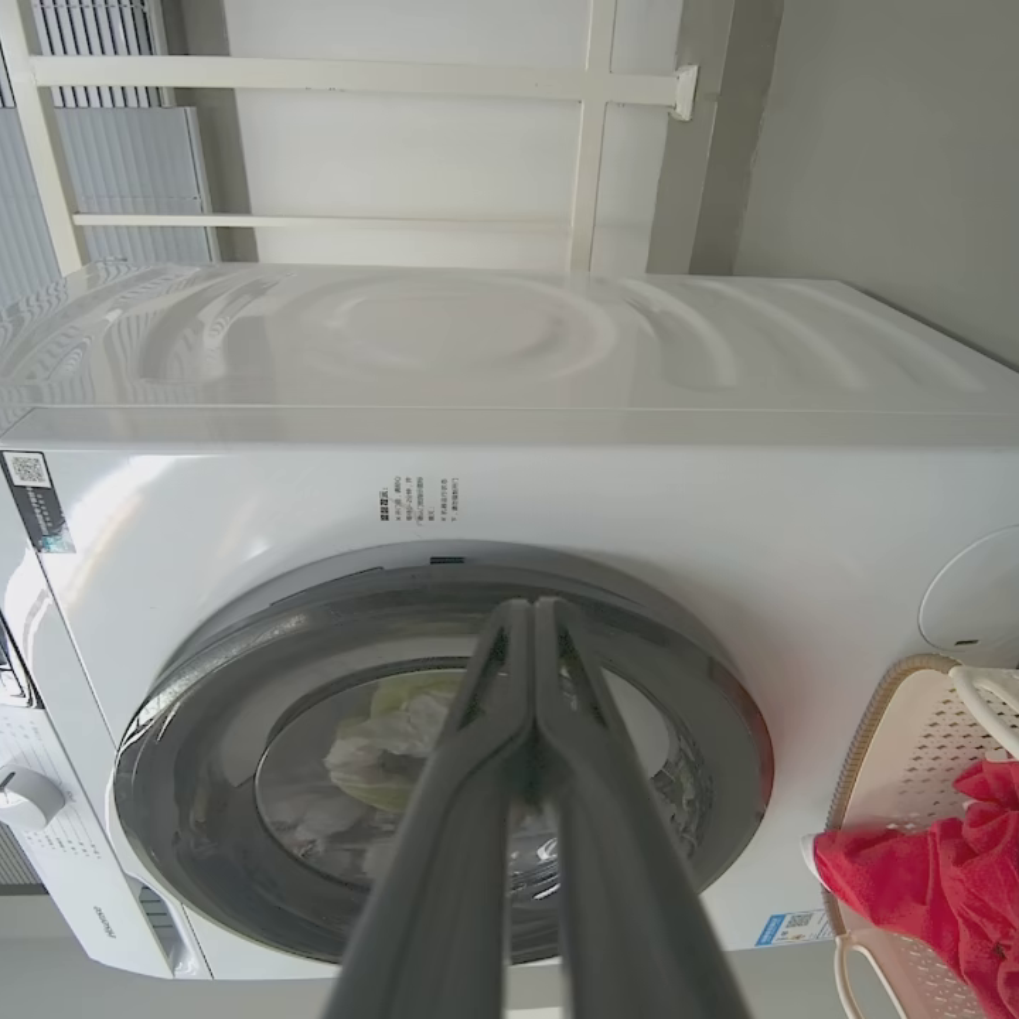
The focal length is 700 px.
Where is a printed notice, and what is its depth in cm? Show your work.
Pixel: (421, 500)
Edges: (378, 499), (462, 499)
Span in pixels = 462 - 378 = 84 px
Real span ≈ 4.5 cm
Distance from the camera = focal length · real span / span in pixels = 700 · 4.5 / 84 = 37.5 cm
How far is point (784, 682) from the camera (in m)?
0.477
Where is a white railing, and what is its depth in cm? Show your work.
Pixel: (590, 87)
Edges: (24, 136), (603, 136)
Span in pixels = 603 - 24 = 579 px
Real span ≈ 75.4 cm
Distance from the camera = focal length · real span / span in pixels = 700 · 75.4 / 579 = 91.2 cm
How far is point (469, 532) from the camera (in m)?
0.392
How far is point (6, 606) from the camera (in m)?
0.418
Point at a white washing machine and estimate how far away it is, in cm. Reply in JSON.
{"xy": [201, 497], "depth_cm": 37.6}
